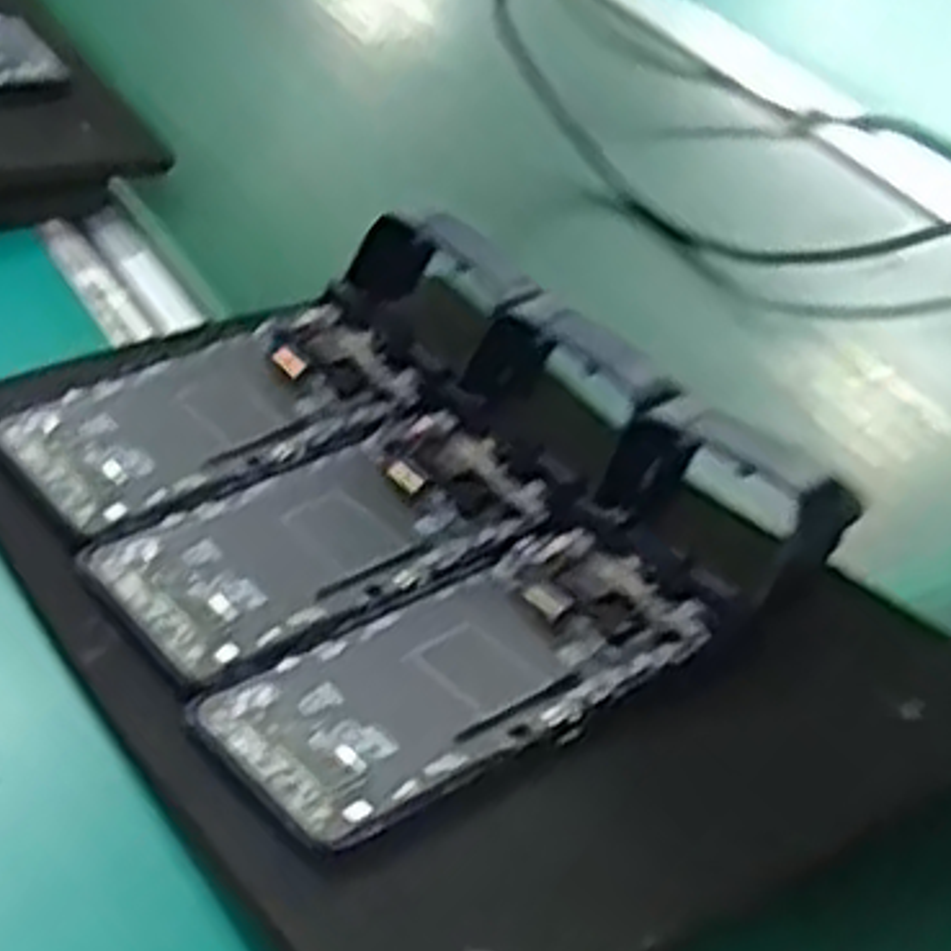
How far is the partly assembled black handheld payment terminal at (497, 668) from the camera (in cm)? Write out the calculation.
Edge pixels: (255, 793), (698, 572)
Real span ≈ 15.6 cm
Span in pixels = sqrt((698 - 255)^2 + (793 - 572)^2) = 495 px
Focal length ≈ 1500 px
Depth = focal length * real span / span in pixels = 1500 * 15.6 / 495 = 47.3 cm
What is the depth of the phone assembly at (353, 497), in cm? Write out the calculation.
Edge pixels: (437, 369), (158, 656)
Real span ≈ 14.4 cm
Span in pixels = sqrt((437 - 158)^2 + (656 - 369)^2) = 400 px
Depth = focal length * real span / span in pixels = 1500 * 14.4 / 400 = 54.0 cm
